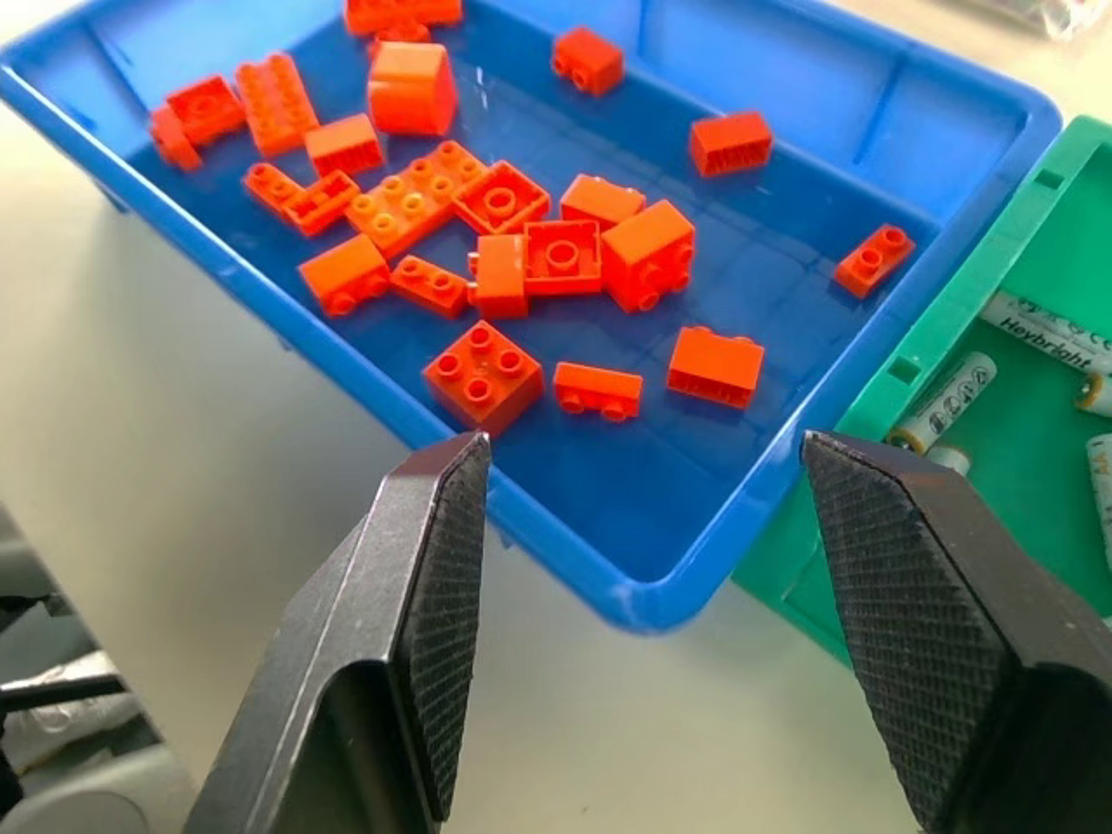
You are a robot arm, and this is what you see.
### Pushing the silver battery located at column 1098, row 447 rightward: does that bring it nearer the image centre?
no

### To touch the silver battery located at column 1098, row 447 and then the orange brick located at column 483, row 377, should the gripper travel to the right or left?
left

